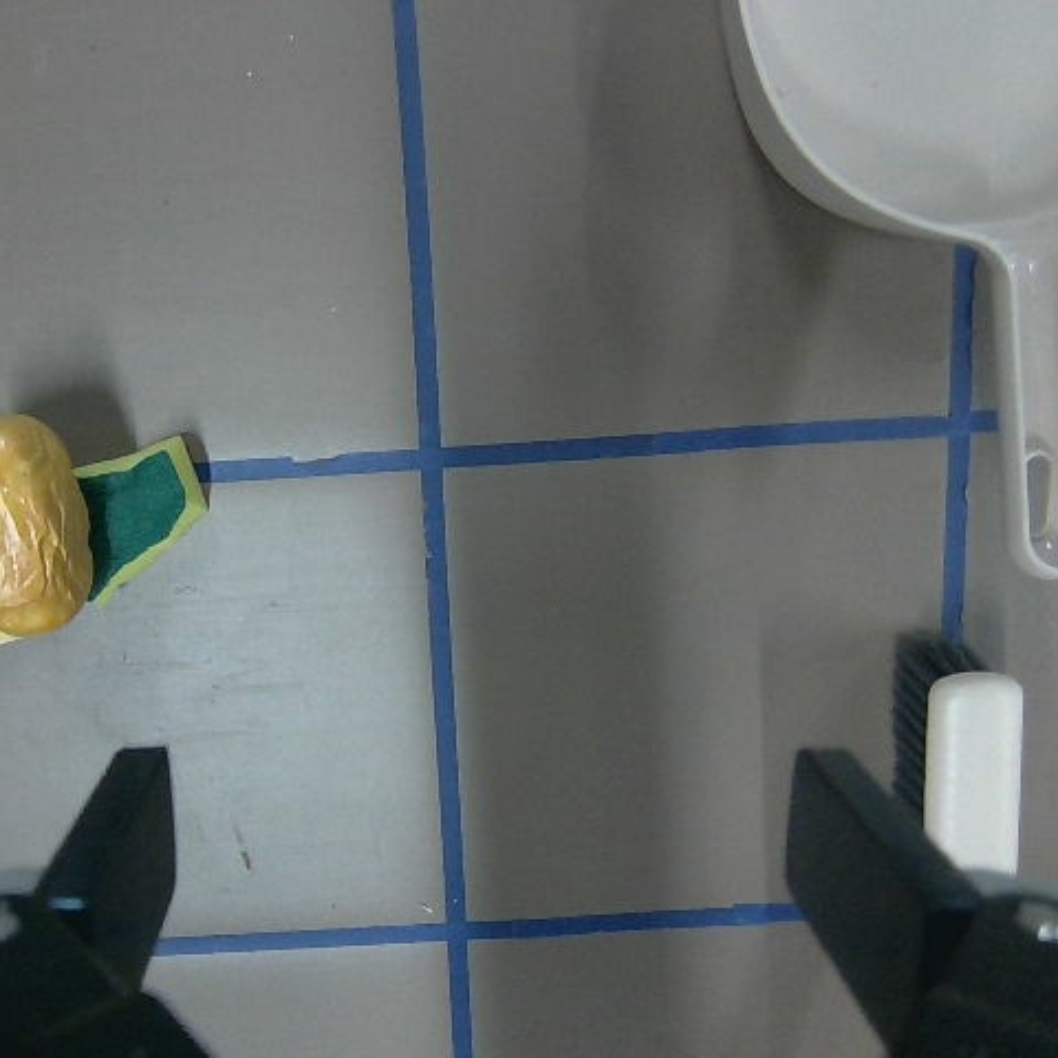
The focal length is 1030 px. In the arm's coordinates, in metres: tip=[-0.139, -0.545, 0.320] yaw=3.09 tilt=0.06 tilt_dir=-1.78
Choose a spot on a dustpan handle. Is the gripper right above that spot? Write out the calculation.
Dustpan handle: at (1037, 292)
Going straight down, the gripper lands at: (441, 505)
Offset right in the image ≈ 0.222 m
Offset up in the image ≈ 0.088 m
Image right, in the arm's axes = (cos(yaw), sin(yaw)) = (cos(3.09), sin(3.09)) = (-0.999, 0.052)
Image up, in the arm's axes = (-sin(yaw), cos(yaw)) = (-0.052, -0.999)
Move = offset right × image right + offset up × image up = 0.222 × (-0.999, 0.052) + 0.088 × (-0.052, -0.999) = (-0.226, -0.076) m
Target = tip + move = (-0.139, -0.545) + (-0.226, -0.076) = (-0.365, -0.621) m
Length of the move = √((-0.226)² + (-0.076)²) = 0.238 m
Lined up (within 0.02 m)? 0.238 ≥ 0.02, so no
